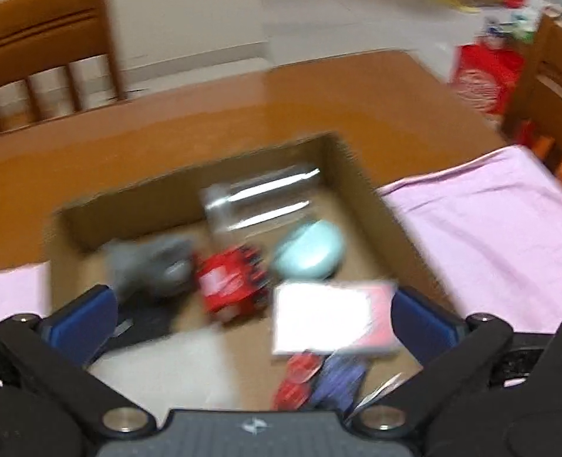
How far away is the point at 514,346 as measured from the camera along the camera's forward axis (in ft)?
0.295

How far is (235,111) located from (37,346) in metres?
0.467

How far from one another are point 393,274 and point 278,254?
3.46 inches

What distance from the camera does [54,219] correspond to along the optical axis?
1.027 feet

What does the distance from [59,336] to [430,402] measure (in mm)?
86

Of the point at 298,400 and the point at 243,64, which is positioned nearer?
the point at 298,400

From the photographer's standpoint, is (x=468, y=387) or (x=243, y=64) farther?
(x=243, y=64)

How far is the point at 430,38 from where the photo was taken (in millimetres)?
2263

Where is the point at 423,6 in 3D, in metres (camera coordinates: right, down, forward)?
(0.995, -1.474, 2.587)

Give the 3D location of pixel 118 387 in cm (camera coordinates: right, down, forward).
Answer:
(-9.5, 9.7, 23.9)

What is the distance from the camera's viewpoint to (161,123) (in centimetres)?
50.3

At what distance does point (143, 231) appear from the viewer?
0.370 m

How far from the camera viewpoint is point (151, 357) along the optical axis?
0.823 feet

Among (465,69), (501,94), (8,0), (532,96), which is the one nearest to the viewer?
(532,96)

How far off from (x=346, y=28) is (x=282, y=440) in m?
2.590

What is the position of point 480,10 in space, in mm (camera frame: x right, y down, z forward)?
(1445, -1496, 2587)

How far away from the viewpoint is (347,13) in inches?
98.20

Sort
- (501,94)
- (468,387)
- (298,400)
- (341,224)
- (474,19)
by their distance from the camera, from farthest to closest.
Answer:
(474,19), (501,94), (341,224), (298,400), (468,387)

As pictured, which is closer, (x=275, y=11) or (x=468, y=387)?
(x=468, y=387)

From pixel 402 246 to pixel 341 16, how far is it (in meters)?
2.531

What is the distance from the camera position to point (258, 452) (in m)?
0.055

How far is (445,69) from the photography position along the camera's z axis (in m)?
2.022

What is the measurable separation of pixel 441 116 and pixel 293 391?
0.390m
